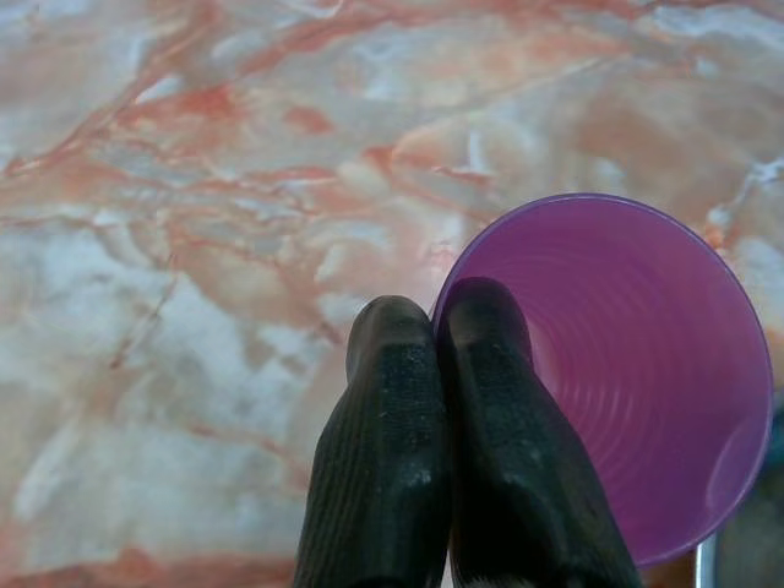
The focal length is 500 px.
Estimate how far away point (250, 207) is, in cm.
23.7
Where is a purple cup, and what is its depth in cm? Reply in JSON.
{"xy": [652, 360], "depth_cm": 13.0}
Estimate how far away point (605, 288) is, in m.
0.134
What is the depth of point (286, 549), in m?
0.165
